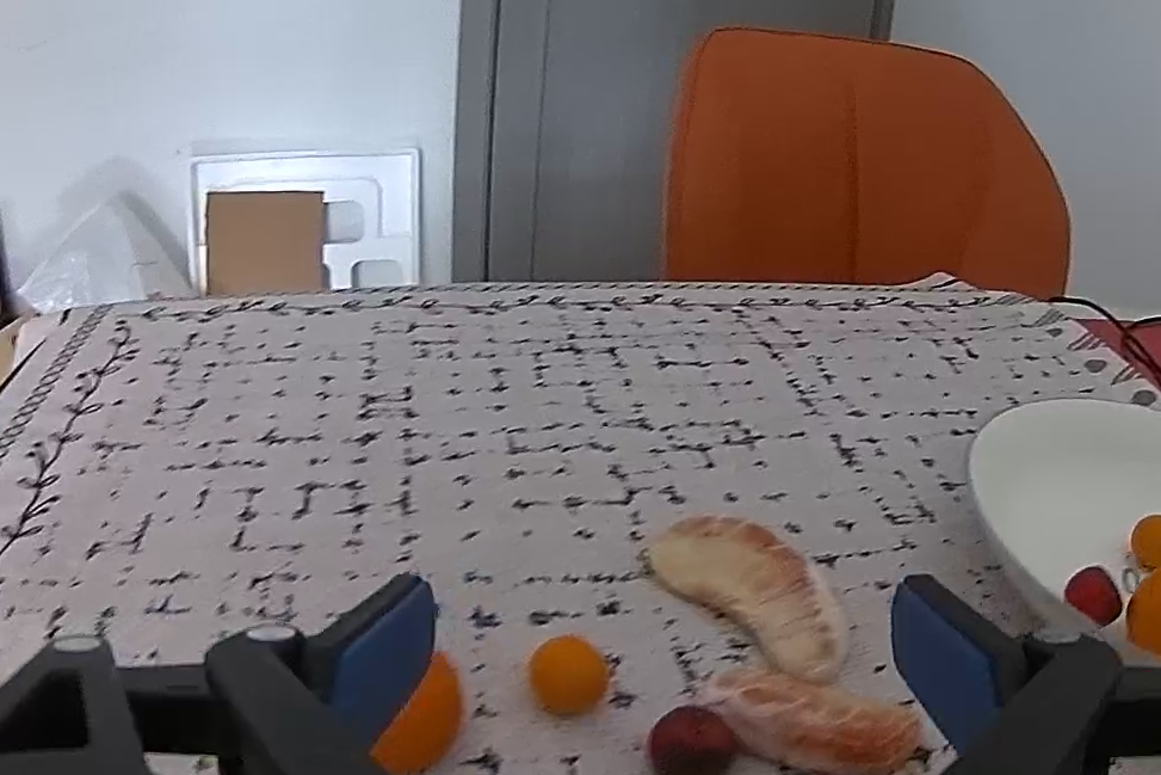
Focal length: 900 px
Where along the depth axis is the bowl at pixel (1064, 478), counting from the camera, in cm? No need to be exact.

I'd estimate 38 cm.

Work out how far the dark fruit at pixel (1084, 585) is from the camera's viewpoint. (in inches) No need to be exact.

The dark fruit at pixel (1084, 585) sits about 12 in away.

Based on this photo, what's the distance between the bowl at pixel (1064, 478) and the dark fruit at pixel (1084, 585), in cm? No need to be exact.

About 9 cm apart.

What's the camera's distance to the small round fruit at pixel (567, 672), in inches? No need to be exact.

It's about 10 in away.

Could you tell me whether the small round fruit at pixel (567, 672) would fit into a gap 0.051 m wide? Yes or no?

Yes

